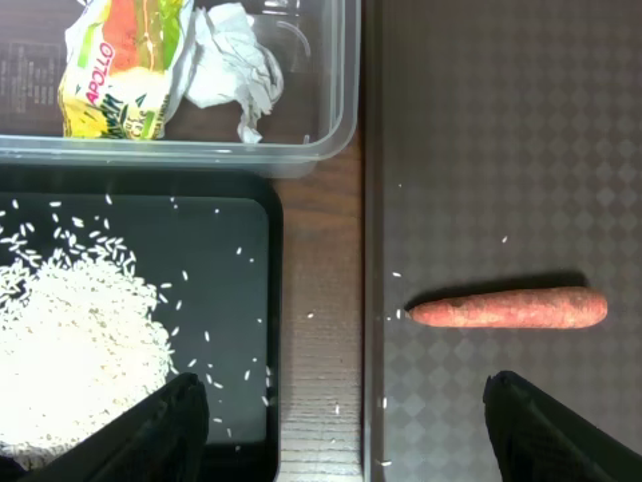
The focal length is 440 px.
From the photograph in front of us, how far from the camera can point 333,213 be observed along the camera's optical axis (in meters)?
0.289

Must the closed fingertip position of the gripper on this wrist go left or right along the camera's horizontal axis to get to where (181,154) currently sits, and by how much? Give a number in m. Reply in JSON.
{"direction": "left", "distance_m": 0.065}

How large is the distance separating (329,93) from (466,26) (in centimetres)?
13.0

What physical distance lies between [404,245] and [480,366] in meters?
0.096

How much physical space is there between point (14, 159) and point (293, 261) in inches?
6.39

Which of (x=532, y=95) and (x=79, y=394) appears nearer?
(x=79, y=394)

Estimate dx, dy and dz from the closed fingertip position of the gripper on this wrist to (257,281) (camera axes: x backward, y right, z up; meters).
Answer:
(-0.186, -0.044, 0.008)

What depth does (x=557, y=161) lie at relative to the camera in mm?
298

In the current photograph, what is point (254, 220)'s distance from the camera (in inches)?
11.13

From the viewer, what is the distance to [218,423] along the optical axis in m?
0.275

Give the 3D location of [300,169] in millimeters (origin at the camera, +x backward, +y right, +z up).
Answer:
(-274, -13, 45)

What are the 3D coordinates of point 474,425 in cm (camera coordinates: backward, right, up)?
(-28.5, 10.3, -12.3)

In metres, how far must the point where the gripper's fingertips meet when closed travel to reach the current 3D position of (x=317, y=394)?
0.198

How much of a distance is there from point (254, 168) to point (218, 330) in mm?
105

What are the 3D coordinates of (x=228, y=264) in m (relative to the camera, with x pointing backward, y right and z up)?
(-0.280, -0.059, -0.015)

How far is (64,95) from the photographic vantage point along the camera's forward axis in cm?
24.1

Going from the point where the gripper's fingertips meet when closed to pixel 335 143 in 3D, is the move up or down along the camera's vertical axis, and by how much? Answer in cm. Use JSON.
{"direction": "up", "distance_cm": 7.7}

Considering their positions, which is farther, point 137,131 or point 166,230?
point 166,230

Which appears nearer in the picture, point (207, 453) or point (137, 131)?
point (137, 131)

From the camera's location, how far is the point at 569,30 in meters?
0.304

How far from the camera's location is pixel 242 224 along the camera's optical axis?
0.282 meters

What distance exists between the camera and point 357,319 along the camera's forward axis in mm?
286

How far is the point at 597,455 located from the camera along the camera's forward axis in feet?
0.188

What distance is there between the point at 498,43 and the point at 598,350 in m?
0.227

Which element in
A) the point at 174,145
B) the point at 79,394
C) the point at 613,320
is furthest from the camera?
the point at 613,320

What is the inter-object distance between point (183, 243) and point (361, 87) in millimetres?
155

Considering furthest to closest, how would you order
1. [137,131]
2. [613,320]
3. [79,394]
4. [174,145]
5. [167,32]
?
1. [613,320]
2. [79,394]
3. [137,131]
4. [167,32]
5. [174,145]
